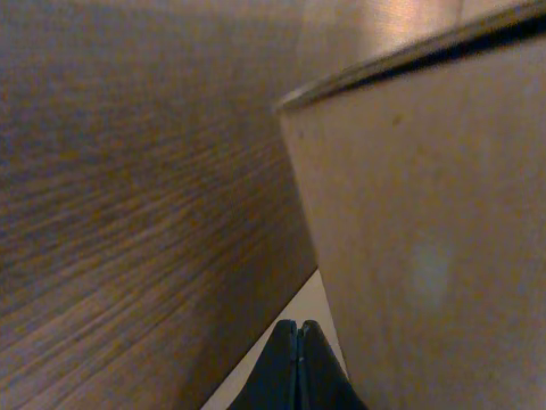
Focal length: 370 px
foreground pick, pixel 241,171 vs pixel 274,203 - Pixel 241,171
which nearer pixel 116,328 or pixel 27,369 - Pixel 27,369
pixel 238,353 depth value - 0.180 metres
